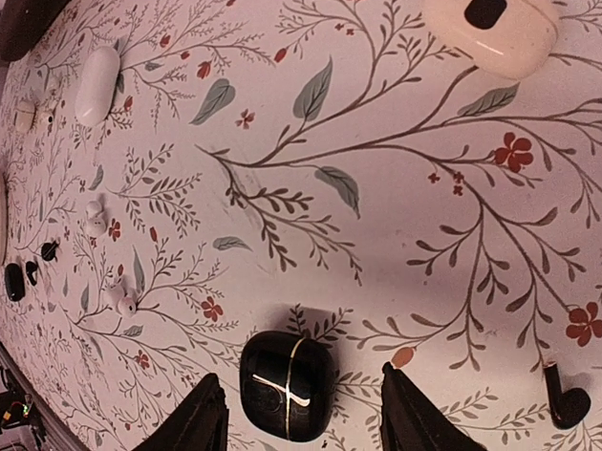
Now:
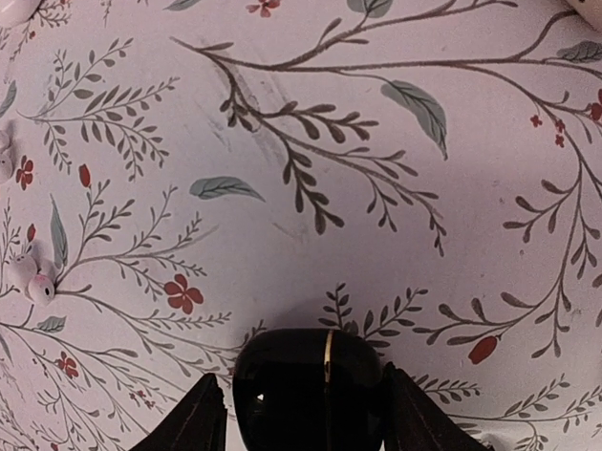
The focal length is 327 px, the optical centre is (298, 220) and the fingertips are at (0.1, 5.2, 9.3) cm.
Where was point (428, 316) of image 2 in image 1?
[356, 328]
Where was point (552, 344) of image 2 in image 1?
[469, 359]
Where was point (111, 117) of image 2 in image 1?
[166, 197]
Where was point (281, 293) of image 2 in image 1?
[265, 309]
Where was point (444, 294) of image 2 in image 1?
[365, 313]
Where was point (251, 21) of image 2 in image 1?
[238, 132]
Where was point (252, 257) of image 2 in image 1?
[248, 286]
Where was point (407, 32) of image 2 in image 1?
[332, 127]
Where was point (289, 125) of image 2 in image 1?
[262, 203]
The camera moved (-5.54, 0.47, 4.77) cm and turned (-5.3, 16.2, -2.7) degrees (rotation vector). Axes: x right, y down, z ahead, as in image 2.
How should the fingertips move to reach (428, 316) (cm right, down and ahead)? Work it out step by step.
Same point in image 1: (356, 328)
Lens distortion: noticeable, but triangulation still works here
Without the rotation = (356, 328) rotated by (5.3, -16.2, 2.7) degrees = (258, 295)
Parallax in x = 258 - 428 = -170 px
Pixels from centre = 258 - 298 = -40 px
Depth = (focal length * move right - pixels from centre * move ahead) / parallax = (327 * (-5.54) - (-40) * 4.77) / (-170) = (-1811.58 - (-190.8)) / (-170) = -1620.78 / (-170) = 9.5 cm
Right of the camera ≈ 4.1 cm
Down from the camera ≈ 3.1 cm
Offset = (right, down, depth) - fingertips = (4.1, 3.1, 9.5) - (0.1, 5.2, 9.3) = (4.0, -2.1, 0.2) cm
Is that point where the fingertips would close? maybe
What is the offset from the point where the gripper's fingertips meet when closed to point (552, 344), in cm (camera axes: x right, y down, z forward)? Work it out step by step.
Same point in image 1: (469, 359)
Lens distortion: too large to triangulate
Depth ≈ 8.3 cm
Right of the camera ≈ 8.8 cm
Down from the camera ≈ 4.3 cm
Offset = (right, down, depth) - fingertips = (8.8, 4.3, 8.3) - (0.1, 5.2, 9.3) = (8.7, -0.9, -1.0) cm
Is that point where the fingertips would close? no
